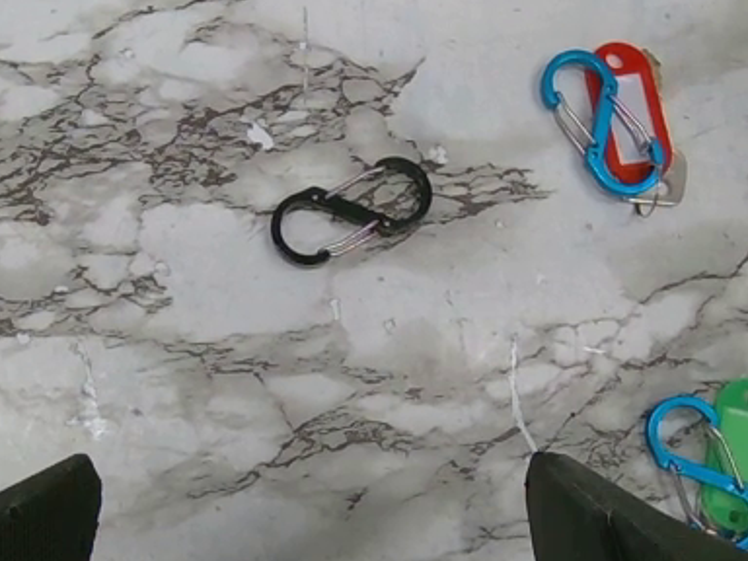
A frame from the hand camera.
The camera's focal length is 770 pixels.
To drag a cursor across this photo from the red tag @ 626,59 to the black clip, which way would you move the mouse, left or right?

Left.

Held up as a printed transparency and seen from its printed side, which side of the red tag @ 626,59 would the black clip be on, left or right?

Left.

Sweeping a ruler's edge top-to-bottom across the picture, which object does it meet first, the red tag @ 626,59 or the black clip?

The red tag.

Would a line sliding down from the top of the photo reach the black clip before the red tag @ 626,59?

No.

